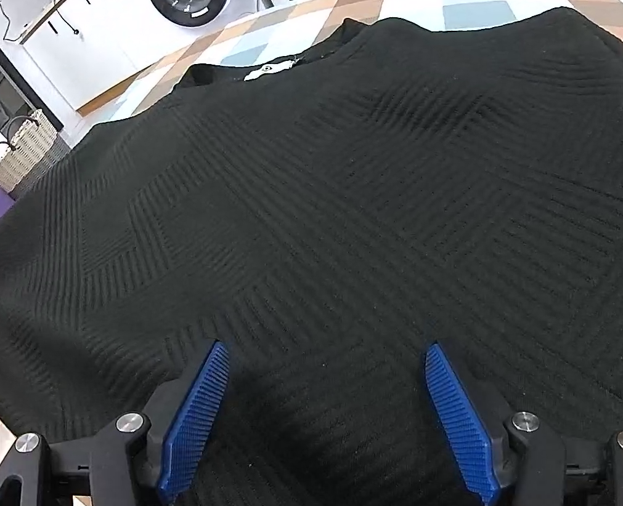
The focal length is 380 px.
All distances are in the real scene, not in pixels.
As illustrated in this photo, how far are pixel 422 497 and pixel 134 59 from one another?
254.7cm

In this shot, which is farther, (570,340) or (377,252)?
(377,252)

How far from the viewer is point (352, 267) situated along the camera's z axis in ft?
0.497

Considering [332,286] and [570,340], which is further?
[332,286]

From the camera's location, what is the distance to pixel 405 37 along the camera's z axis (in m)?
0.240

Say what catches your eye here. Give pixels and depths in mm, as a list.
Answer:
- black textured knit garment [371, 212]: 164 mm

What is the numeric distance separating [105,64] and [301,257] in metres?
2.580

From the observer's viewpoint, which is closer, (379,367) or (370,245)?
(379,367)

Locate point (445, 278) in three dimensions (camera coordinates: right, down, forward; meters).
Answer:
(0.050, 0.010, 0.134)

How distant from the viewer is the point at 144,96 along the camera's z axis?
0.469 meters

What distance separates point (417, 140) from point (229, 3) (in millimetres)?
1966

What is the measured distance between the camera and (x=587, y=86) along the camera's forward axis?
0.151 metres

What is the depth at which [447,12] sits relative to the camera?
282 millimetres

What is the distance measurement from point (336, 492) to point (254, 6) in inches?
81.54

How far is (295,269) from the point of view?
0.526 ft

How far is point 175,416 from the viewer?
3.13 inches

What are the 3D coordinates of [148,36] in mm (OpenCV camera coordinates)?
(-978, -1282, 1799)

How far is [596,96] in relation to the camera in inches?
5.74
